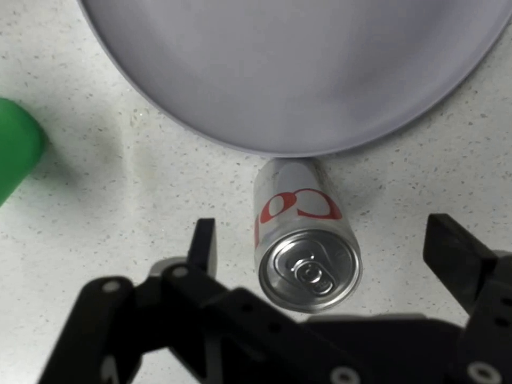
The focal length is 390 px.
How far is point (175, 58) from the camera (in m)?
0.243
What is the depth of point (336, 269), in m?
0.189
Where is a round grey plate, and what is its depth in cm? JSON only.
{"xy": [293, 78], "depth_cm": 24.9}
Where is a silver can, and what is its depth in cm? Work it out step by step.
Pixel: (306, 252)
Edge pixels: (254, 236), (354, 235)
Size in pixels = sqrt((354 - 254)^2 + (236 - 235)^2) = 100 px
Real size ≈ 4.9 cm
Depth = focal length * real size / size in pixels = 390 * 4.9 / 100 = 19.1 cm
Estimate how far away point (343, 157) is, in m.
0.276
